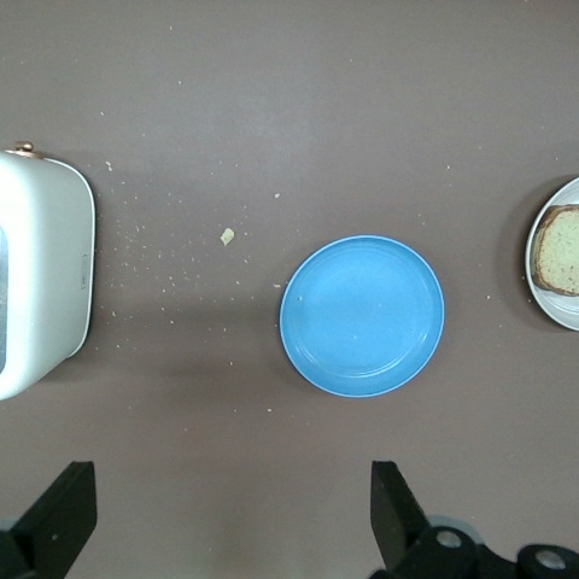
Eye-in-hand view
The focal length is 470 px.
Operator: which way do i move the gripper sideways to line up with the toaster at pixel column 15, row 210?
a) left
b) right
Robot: a)
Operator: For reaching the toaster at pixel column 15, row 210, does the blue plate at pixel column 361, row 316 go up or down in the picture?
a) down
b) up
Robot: b)
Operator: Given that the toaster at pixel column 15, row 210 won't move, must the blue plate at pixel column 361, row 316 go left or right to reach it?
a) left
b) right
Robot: a)
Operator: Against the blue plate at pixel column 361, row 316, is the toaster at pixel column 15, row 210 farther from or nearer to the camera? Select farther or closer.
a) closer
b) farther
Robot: a)
